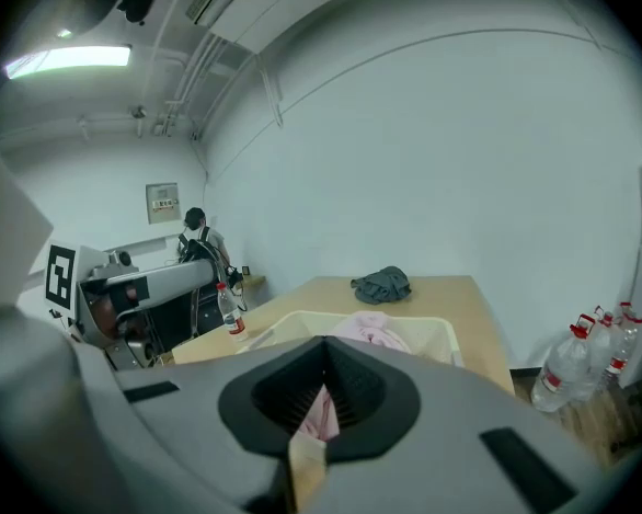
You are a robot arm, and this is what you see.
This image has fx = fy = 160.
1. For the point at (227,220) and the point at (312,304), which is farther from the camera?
The point at (227,220) is further.
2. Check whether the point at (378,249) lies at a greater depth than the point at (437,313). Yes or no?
Yes.
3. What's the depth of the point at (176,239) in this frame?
Roughly 197.4 centimeters from the viewpoint.
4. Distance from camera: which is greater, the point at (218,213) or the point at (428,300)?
The point at (218,213) is further away.
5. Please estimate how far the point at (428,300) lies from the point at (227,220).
About 235.1 centimeters.
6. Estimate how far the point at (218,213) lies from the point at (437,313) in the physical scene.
My estimate is 269.6 centimeters.
